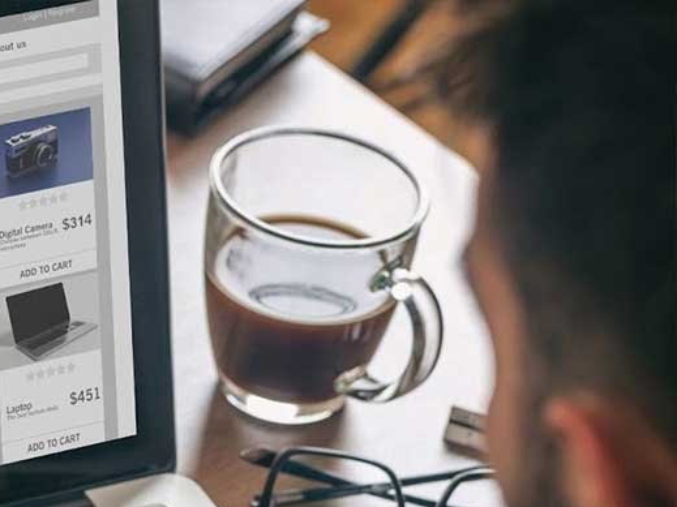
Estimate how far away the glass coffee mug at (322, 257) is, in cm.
176.3
